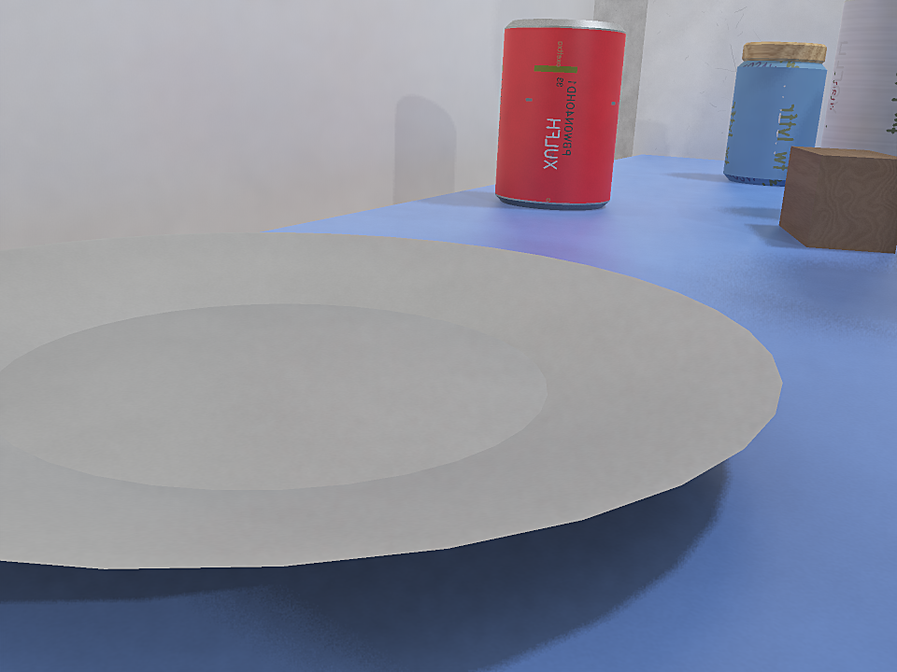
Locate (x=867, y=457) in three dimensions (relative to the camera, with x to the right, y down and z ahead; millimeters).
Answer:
(87, 25, 176)

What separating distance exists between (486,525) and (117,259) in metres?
0.196

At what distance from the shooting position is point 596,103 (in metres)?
0.504

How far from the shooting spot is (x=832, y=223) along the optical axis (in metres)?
0.423

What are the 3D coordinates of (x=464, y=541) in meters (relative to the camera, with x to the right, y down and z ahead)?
(0.002, 0.025, 0.101)

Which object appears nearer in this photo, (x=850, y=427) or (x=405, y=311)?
(x=850, y=427)

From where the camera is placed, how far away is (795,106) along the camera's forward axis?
704 millimetres

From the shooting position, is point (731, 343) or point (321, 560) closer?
point (321, 560)

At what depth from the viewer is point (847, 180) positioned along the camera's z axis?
16.39 inches

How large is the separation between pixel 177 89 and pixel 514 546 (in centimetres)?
38.9

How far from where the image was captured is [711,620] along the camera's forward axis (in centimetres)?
11.9

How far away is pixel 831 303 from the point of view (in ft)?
1.018

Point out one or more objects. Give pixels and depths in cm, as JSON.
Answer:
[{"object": "plate", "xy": [344, 397], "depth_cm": 18.5}, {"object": "jar", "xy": [774, 109], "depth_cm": 70.7}]

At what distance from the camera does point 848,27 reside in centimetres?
50.7

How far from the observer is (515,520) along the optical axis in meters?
0.107

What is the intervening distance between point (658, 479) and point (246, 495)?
0.208ft

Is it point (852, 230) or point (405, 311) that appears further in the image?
point (852, 230)

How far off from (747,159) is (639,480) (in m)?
0.671
